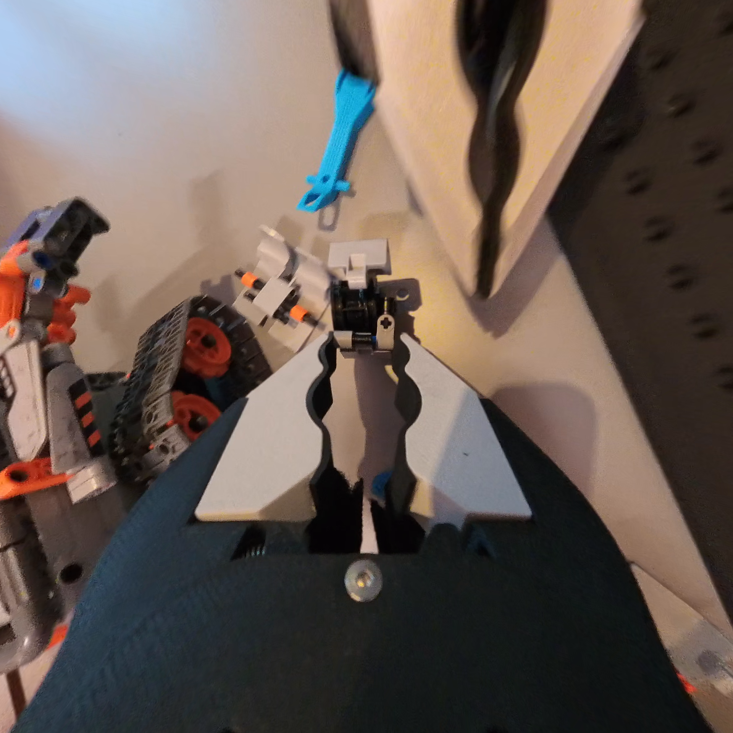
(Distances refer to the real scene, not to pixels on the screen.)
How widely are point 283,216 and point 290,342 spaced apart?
0.261ft

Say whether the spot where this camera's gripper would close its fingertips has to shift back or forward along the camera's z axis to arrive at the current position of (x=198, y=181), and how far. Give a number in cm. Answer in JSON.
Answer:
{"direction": "forward", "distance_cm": 5.9}

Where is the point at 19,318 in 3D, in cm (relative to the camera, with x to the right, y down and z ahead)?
(-12.6, -1.7, 11.2)

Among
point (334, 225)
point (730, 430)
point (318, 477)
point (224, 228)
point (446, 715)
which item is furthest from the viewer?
point (224, 228)

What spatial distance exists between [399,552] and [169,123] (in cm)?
32.1

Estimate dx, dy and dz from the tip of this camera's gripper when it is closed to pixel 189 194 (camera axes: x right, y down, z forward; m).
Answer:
(-0.123, -0.103, 0.061)

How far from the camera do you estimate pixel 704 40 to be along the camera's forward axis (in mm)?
120

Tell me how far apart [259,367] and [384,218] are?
0.383ft

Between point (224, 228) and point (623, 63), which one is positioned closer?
point (623, 63)

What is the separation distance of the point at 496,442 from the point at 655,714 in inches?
1.85

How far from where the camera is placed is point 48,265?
0.115m

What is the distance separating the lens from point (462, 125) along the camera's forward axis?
0.078 meters

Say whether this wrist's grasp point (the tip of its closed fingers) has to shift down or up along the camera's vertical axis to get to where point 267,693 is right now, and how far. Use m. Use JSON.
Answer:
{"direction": "down", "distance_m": 0.057}

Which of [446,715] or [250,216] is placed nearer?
[446,715]

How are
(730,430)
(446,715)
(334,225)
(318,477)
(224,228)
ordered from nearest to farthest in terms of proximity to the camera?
(446,715) < (318,477) < (730,430) < (334,225) < (224,228)

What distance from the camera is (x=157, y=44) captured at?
0.218 metres

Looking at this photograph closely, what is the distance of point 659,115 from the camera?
12.4 centimetres

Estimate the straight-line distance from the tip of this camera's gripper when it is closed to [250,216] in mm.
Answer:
121

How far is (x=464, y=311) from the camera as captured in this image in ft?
0.538

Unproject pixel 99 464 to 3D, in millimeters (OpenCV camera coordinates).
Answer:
(-89, 33, 103)

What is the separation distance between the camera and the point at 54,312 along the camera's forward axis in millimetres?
122

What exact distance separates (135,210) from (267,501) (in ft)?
0.858

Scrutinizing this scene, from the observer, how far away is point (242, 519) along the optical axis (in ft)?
0.204

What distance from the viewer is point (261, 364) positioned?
0.194 meters

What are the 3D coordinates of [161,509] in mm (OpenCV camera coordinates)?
(-42, 29, 63)

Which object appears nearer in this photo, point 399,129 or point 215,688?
point 215,688

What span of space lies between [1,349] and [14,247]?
0.140 ft
